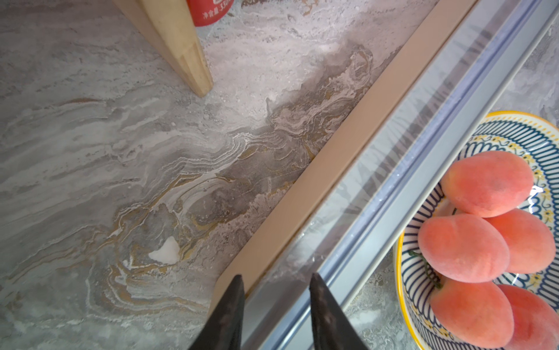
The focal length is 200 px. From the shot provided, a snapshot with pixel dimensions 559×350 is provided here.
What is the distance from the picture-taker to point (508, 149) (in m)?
0.182

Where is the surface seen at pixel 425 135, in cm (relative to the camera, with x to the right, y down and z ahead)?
(8.3, -1.9, 10.9)

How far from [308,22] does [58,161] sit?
0.672 feet

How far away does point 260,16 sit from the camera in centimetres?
15.1

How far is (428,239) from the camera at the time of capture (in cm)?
15.3

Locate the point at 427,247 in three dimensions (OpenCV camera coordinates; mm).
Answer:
(117, 55, 153)

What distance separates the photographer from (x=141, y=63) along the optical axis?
0.452 ft

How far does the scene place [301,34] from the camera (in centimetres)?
15.7

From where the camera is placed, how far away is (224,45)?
0.147 metres

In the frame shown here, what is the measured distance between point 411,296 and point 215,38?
25.5cm

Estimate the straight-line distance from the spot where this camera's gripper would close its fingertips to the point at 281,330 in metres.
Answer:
0.025

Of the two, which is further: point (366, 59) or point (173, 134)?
point (366, 59)

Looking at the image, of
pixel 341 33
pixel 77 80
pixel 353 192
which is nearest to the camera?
pixel 353 192

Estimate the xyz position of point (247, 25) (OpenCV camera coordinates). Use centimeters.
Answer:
(-2.3, -10.4, 14.9)

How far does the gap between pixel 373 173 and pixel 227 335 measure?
0.093m

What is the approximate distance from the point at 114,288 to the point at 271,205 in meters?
0.126

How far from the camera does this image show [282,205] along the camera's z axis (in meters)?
0.147

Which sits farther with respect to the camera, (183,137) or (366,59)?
(366,59)

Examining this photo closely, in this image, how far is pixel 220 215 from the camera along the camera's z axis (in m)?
0.152

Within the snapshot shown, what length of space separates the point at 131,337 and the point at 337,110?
22.9cm

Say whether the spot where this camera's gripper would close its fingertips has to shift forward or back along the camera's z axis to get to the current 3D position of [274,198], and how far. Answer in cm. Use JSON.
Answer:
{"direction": "forward", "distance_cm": 6.4}

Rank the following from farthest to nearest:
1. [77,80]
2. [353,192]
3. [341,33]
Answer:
[341,33] → [77,80] → [353,192]

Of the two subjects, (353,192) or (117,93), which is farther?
(117,93)

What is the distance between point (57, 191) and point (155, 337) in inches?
4.71

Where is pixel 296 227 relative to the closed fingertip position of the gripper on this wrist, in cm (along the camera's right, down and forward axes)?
(1.0, -2.3, 0.9)

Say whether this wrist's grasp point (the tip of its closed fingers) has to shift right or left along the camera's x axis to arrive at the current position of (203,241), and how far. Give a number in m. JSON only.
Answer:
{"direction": "left", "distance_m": 0.057}

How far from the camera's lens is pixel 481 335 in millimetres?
141
